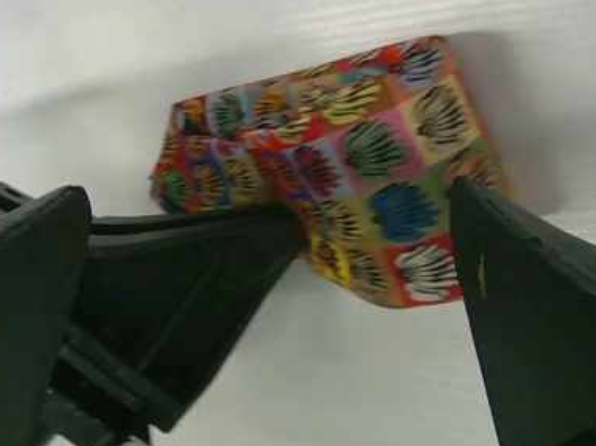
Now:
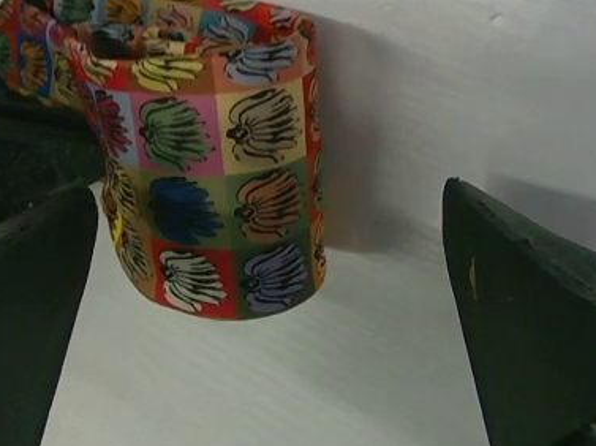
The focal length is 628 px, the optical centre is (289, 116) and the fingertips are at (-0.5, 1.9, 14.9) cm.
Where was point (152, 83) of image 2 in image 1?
[344, 117]
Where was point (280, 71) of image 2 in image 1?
[438, 70]
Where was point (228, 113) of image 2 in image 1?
[411, 116]
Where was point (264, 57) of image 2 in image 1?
[422, 63]
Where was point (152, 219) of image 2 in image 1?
[379, 231]
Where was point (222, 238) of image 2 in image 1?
[442, 222]
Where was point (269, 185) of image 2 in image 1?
[464, 164]
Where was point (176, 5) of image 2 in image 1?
[313, 81]
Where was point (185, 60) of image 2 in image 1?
[365, 88]
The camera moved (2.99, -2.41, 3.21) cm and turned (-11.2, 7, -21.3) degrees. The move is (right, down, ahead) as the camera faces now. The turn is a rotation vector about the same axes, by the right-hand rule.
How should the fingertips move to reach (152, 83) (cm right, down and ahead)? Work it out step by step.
Match in image 1: (344, 117)
Lens distortion: small
With the camera's turn undone = (344, 117) rotated by (11.2, -7, 21.3) degrees = (288, 2)
Parallax in x = 288 - 152 = 136 px
Pixels from centre = 288 - 289 = -1 px
Depth = (focal length × move right - pixels from centre × move ahead) / parallax = (628 × 2.99 - (-1) × 3.21) / 136 = (1877.72 - (-3.21)) / 136 = 1880.93 / 136 = 13.8 cm
Right of the camera = (x - centre x) × depth / focal length = (152 - 289) × 13.8 / 628 = -3.0 cm
Down from the camera = (y - centre y) × depth / focal length = (83 - 116) × 13.8 / 628 = -0.7 cm
From the fingertips = (right, down, depth) - fingertips = (-3.0, -0.7, 13.8) - (-0.5, 1.9, 14.9) = (-2.5, -2.6, -1.1) cm
Would the fingertips close on that exact spot? no
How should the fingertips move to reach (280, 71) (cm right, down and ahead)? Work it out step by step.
Match in image 1: (438, 70)
Lens distortion: small
With the camera's turn undone = (438, 70) rotated by (11.2, -7, 21.3) degrees = (392, -7)
Parallax in x = 392 - 280 = 112 px
Pixels from centre = 392 - 289 = 103 px
Depth = (focal length × move right - pixels from centre × move ahead) / parallax = (628 × 2.99 - 103 × 3.21) / 112 = (1877.72 - 330.63) / 112 = 1547.09 / 112 = 13.8 cm
Right of the camera = (x - centre x) × depth / focal length = (280 - 289) × 13.8 / 628 = -0.2 cm
Down from the camera = (y - centre y) × depth / focal length = (71 - 116) × 13.8 / 628 = -1.0 cm
From the fingertips = (right, down, depth) - fingertips = (-0.2, -1.0, 13.8) - (-0.5, 1.9, 14.9) = (0.3, -2.9, -1.1) cm
Would the fingertips close on that exact spot? no
